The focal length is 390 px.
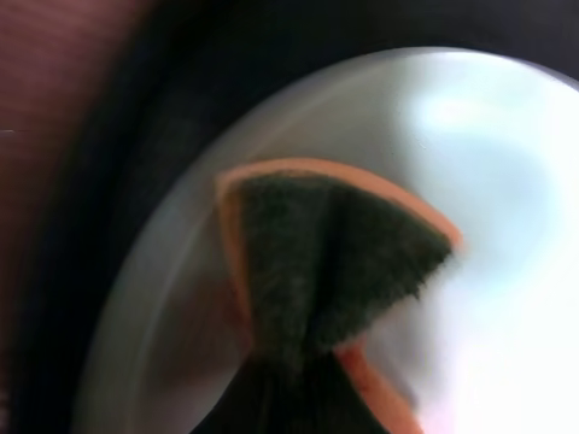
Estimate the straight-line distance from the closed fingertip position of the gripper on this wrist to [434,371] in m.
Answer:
0.061

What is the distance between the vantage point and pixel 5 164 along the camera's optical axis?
9.3 centimetres

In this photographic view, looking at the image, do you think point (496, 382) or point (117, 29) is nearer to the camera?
point (117, 29)

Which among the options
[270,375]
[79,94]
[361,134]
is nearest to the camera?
[270,375]

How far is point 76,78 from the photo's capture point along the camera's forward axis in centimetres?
9.8

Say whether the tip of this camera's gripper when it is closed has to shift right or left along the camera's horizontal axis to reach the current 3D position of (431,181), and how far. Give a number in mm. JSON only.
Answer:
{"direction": "right", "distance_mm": 48}

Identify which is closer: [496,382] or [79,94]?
[79,94]

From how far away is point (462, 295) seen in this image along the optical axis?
0.132 metres

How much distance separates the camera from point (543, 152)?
0.434ft

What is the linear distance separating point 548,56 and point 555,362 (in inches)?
4.20

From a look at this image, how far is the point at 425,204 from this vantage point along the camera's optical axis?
0.132 meters

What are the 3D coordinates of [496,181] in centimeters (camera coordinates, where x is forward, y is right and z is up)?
(13.2, 7.1, 1.2)

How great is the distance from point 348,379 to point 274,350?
0.061ft

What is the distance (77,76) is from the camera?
0.323 ft

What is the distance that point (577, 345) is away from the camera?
134 millimetres

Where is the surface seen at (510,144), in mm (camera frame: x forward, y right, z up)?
(131, 75, 25)

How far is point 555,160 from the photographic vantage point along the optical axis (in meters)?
0.133

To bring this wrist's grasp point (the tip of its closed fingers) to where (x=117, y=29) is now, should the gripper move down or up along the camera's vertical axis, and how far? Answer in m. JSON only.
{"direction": "up", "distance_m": 0.082}

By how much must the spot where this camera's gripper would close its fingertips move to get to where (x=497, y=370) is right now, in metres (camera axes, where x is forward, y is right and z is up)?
(0.036, 0.071, -0.018)

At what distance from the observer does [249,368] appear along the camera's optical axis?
0.075 metres

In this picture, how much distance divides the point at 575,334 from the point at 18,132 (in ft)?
0.592

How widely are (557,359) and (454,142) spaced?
83 millimetres

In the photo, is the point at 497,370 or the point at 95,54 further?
the point at 497,370

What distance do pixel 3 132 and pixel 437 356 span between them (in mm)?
139

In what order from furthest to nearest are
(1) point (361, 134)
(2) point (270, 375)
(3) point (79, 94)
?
(1) point (361, 134)
(3) point (79, 94)
(2) point (270, 375)

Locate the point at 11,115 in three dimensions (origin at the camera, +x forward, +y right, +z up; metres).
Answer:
(0.093, -0.066, 0.024)
